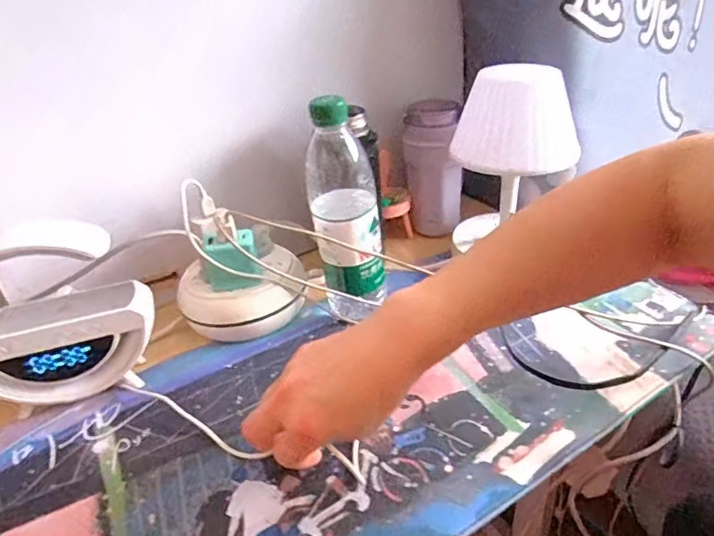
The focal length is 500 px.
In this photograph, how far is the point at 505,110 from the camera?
468mm

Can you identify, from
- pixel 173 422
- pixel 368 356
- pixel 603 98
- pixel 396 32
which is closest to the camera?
pixel 368 356

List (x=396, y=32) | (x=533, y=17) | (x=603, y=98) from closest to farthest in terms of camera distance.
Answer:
(x=533, y=17) < (x=603, y=98) < (x=396, y=32)

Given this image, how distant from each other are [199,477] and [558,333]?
34.4 centimetres

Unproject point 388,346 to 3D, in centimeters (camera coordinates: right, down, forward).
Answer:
(2.0, 4.9, 31.5)

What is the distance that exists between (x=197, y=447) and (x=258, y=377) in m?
0.084

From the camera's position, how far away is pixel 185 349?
1.717 ft

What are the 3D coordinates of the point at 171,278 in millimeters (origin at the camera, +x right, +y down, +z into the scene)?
(-206, 12, 581)

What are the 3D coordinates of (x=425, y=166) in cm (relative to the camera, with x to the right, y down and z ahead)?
(8.7, -12.9, 62.7)

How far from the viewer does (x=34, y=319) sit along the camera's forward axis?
1.434 feet

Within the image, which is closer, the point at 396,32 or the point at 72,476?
the point at 72,476

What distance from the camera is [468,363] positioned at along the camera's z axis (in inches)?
18.29

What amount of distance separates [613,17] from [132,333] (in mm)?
617

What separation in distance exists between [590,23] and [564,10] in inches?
1.46

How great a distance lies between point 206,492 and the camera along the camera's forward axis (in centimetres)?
38.2

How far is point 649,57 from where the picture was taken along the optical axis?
2.063 ft

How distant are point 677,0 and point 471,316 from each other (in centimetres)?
58.6

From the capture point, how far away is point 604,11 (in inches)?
21.76

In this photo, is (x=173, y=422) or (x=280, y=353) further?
(x=280, y=353)

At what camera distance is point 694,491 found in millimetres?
536

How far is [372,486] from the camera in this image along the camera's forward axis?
370 millimetres

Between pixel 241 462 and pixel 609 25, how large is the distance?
605mm

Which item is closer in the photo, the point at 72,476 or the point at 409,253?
the point at 72,476
